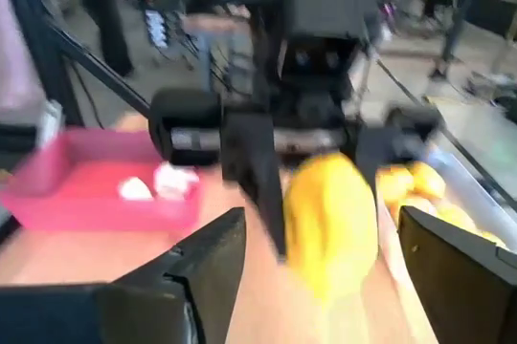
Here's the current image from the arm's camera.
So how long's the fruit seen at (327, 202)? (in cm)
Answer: 6.4 centimeters
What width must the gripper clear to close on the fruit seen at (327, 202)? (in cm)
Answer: 4.2 centimeters
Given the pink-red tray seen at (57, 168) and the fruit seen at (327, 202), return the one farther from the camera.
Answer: the pink-red tray
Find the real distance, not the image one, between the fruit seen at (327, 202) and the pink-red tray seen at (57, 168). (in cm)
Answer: 54.3 centimeters
